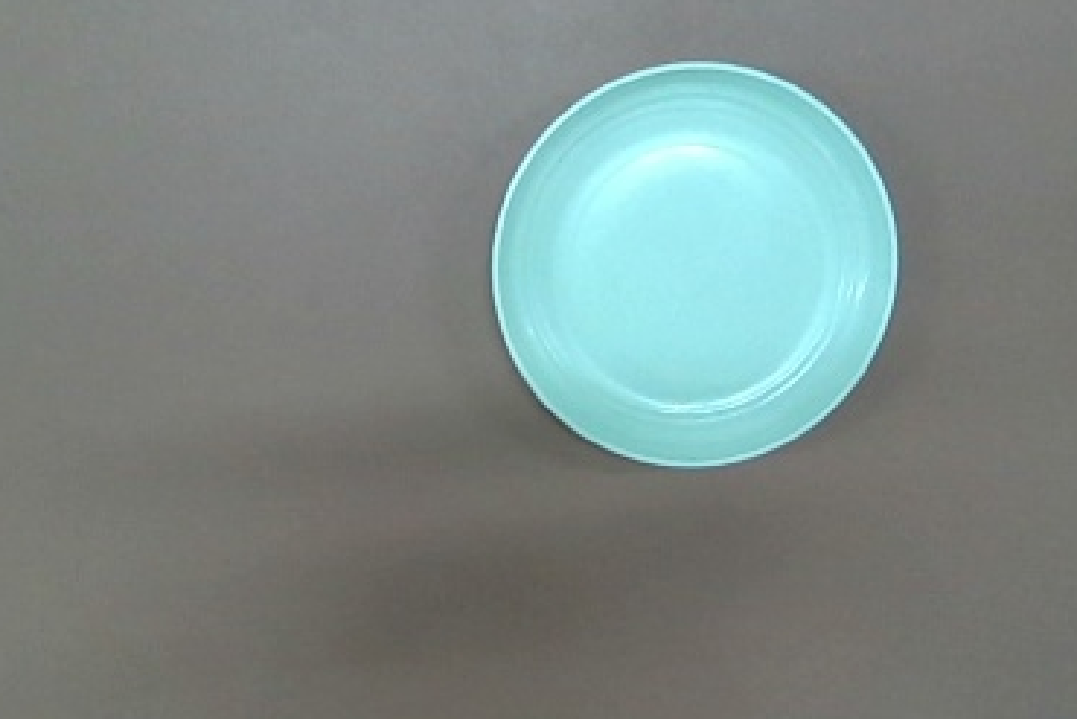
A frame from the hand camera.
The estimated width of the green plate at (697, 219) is one hundred ninety-six millimetres.
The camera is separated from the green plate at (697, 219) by five hundred sixty-two millimetres.
